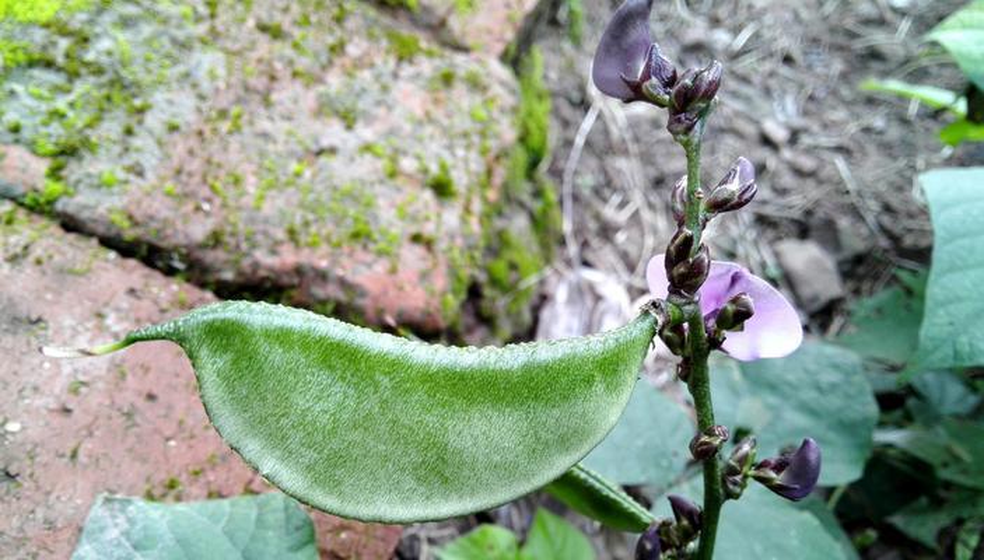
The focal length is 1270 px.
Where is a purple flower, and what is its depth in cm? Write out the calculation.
Location: (756, 329)
Endpoints: (650, 259), (799, 342)
Size in pixels = √((799 - 650)² + (342 - 259)²) = 171 px
Real size ≈ 1.9 cm
Distance = focal length × real size / size in pixels = 1270 × 1.9 / 171 = 14.1 cm
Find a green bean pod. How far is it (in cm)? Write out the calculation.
Location: (401, 408)
Endpoints: (94, 353), (615, 420)
Size in pixels = √((615 - 94)² + (420 - 353)²) = 525 px
Real size ≈ 5.4 cm
Distance = focal length × real size / size in pixels = 1270 × 5.4 / 525 = 13.1 cm
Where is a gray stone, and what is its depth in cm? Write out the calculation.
Location: (811, 273)
Endpoints: (787, 240), (830, 301)
Size in pixels = √((830 - 787)² + (301 - 240)²) = 75 px
Real size ≈ 1.7 cm
Distance = focal length × real size / size in pixels = 1270 × 1.7 / 75 = 28.8 cm
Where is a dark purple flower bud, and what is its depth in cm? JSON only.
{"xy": [791, 472], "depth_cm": 14.0}
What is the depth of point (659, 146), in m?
0.309
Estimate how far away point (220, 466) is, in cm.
18.1
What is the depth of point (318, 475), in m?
0.128
